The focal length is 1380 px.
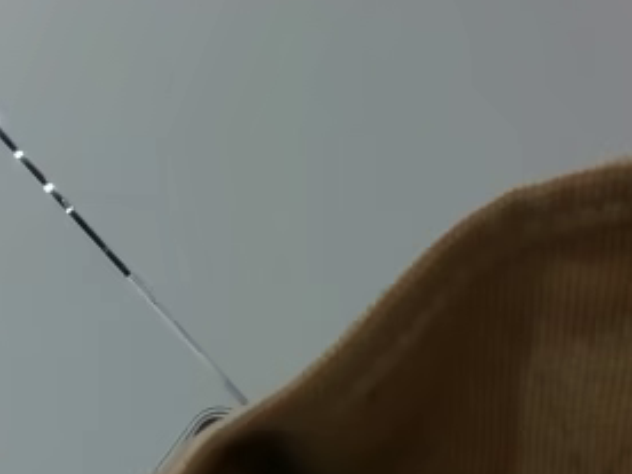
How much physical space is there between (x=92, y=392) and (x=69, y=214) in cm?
11.3

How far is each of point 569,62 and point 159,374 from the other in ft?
1.082

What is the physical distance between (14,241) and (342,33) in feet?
0.815

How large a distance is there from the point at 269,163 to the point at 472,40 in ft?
0.509

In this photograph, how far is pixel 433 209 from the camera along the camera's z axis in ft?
2.914

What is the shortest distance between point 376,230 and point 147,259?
0.145 m

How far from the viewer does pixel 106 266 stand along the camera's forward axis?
85.2 cm

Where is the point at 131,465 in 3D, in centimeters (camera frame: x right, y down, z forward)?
(-11.1, 13.9, 83.3)

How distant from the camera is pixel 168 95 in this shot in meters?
0.876

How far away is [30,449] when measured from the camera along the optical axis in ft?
2.708

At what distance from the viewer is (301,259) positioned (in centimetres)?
87.0

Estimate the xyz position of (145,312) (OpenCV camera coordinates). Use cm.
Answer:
(-10.5, 4.7, 85.0)

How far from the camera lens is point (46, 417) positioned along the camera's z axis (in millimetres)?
830

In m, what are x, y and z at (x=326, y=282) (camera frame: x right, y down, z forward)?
(0.006, 0.029, 0.870)

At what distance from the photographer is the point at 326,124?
886 mm

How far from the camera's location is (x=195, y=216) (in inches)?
34.06

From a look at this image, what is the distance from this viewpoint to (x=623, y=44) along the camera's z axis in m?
0.920

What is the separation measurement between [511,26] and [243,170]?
198 millimetres
